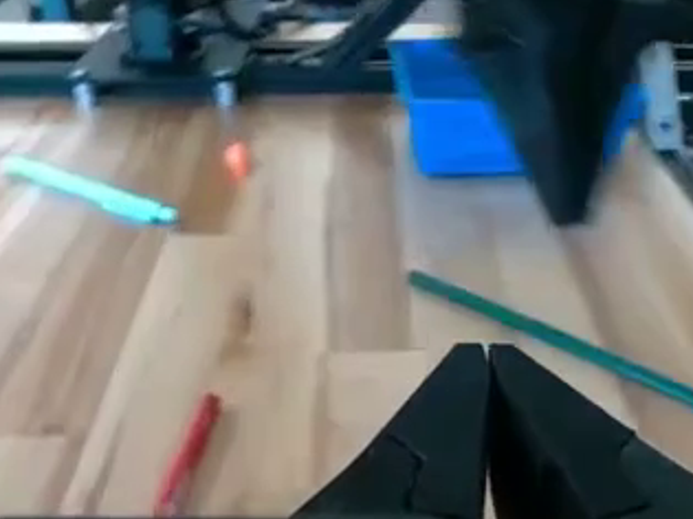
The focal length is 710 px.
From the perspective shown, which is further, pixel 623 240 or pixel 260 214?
pixel 260 214

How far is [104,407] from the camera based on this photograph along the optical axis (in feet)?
1.022

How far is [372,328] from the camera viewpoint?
13.55 inches

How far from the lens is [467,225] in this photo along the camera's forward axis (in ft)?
1.368

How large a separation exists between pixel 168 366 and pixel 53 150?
0.249m

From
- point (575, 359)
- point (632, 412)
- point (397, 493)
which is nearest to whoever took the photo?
point (397, 493)

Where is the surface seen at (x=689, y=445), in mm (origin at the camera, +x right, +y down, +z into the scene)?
(140, 76, 275)

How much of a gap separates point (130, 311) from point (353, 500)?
1.050 ft

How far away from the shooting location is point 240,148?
496mm

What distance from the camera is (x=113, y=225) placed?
1.413 feet

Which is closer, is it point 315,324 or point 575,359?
point 575,359

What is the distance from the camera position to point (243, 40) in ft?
1.985

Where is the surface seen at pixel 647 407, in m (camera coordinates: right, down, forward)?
(0.129, 0.064, 0.293)

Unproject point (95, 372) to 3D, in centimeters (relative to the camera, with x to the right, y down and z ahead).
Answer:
(-10.9, 5.0, 33.0)

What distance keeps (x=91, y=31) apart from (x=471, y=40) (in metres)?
0.551

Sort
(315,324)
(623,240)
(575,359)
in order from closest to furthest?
(575,359), (315,324), (623,240)

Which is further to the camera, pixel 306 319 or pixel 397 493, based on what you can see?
pixel 306 319

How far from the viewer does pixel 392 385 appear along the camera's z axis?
313 millimetres

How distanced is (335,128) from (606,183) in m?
0.199

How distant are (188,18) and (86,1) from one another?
123.2 centimetres

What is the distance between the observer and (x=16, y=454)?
0.293 m

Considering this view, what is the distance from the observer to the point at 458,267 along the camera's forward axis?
382mm

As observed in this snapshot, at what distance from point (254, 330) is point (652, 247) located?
22.6cm
